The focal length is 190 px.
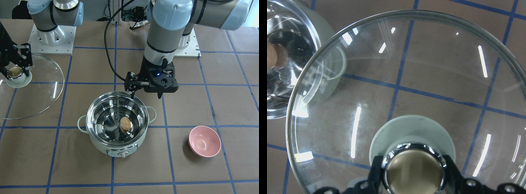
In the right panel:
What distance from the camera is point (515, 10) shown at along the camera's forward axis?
1.488 ft

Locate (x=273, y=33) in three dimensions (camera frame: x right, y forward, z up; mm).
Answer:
(-283, 421, 141)

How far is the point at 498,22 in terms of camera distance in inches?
18.04

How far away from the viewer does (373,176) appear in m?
0.12

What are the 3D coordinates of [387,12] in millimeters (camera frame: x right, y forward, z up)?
(-11, 177, 79)

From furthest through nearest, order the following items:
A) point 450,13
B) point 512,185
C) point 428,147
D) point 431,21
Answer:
point 450,13 > point 431,21 > point 428,147 > point 512,185

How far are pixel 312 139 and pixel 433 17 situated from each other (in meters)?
0.18

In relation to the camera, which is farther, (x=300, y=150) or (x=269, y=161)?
(x=269, y=161)

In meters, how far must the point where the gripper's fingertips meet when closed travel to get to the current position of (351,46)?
0.13

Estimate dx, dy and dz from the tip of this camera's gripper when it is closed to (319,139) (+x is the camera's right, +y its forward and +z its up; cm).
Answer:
(-10.4, 5.8, 0.9)

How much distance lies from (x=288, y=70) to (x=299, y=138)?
0.30m

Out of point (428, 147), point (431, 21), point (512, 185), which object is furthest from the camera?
point (431, 21)

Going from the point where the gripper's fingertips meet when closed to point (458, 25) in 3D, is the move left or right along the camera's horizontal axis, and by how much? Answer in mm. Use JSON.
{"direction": "right", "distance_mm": 46}

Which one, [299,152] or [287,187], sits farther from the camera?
[287,187]

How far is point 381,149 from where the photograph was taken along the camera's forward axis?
5.99 inches

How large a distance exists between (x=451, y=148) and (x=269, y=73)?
451 mm

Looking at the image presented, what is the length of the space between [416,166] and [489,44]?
14.1cm

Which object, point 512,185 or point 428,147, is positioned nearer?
point 512,185

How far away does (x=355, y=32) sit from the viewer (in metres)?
0.19

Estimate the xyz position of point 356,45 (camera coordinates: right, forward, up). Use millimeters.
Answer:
(-46, 200, 54)

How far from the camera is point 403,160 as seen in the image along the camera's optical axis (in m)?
0.13

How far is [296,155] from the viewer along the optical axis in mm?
193

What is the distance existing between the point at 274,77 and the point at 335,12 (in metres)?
0.21

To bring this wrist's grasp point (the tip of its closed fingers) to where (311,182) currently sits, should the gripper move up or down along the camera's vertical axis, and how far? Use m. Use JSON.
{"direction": "down", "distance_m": 0.031}

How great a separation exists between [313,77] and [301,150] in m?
0.08

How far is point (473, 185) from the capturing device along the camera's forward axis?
107mm

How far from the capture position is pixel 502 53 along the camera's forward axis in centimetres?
18.9
